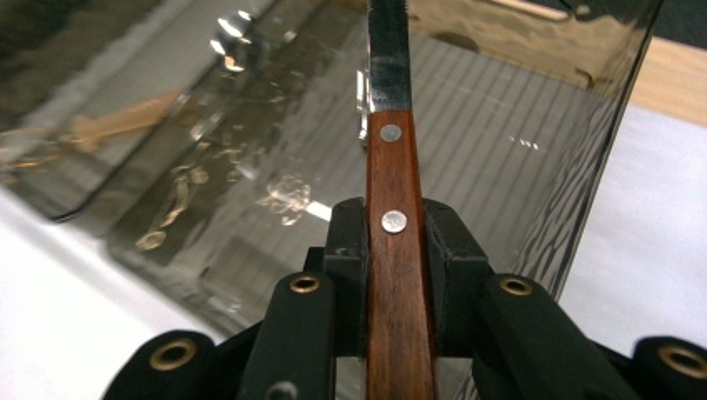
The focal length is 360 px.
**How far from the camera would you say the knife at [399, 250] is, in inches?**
Approx. 3.3 in

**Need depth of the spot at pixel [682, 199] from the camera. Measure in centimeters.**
Approx. 20.7 cm

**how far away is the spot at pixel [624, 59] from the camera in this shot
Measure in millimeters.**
Approx. 192 mm

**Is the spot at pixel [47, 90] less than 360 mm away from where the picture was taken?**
Yes

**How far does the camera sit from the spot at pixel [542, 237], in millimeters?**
Approx. 166 mm

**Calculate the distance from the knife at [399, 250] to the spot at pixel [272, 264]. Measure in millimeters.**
Approx. 139 mm

